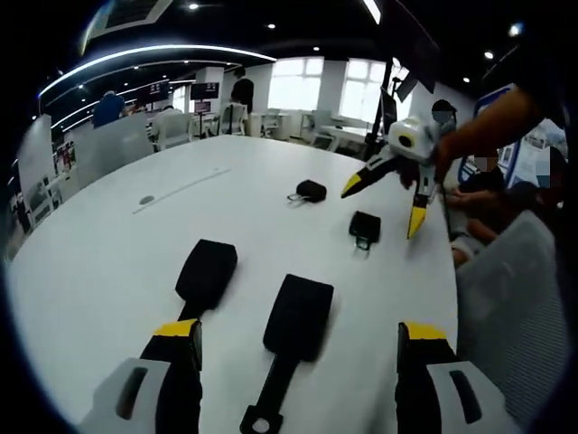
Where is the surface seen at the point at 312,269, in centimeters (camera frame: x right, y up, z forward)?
(1.6, -4.6, 22.9)

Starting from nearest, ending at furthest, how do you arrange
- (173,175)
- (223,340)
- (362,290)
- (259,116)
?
(223,340), (362,290), (173,175), (259,116)

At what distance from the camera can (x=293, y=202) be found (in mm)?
358

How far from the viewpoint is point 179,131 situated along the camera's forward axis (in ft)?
6.184

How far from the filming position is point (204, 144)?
2.523 feet

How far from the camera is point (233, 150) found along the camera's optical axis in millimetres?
660

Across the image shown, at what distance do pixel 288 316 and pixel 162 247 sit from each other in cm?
21.2

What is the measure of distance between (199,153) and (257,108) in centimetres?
500.4

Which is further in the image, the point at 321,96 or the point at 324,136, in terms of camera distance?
the point at 321,96

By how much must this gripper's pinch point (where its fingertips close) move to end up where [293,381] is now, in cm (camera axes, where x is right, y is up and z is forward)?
(-0.9, -6.6, 0.8)

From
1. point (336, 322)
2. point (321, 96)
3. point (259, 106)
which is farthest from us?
point (259, 106)

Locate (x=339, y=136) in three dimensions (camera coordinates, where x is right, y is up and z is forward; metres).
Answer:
(0.431, 1.023, 1.844)

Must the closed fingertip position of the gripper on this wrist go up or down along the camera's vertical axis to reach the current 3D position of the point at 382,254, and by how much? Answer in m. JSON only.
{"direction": "up", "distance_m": 0.025}

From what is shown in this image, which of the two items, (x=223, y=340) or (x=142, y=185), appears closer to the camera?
(x=223, y=340)

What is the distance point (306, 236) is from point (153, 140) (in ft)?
9.055

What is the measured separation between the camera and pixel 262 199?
35.8 cm

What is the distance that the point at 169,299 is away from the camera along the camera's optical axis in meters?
0.166

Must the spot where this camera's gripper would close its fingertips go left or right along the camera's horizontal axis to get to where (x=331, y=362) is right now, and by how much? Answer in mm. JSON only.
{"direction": "right", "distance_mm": 26}

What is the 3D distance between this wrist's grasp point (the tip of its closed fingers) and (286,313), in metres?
0.039

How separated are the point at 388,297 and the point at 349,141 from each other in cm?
234.2

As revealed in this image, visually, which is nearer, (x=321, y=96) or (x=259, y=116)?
(x=259, y=116)

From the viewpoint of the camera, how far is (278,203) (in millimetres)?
349

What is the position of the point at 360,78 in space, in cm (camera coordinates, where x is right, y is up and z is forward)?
(130.7, 325.9, 291.3)

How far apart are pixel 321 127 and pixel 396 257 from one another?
2.127 m

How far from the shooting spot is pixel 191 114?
1.964 m

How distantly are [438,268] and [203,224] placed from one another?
0.385 m

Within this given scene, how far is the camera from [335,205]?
14.40 inches
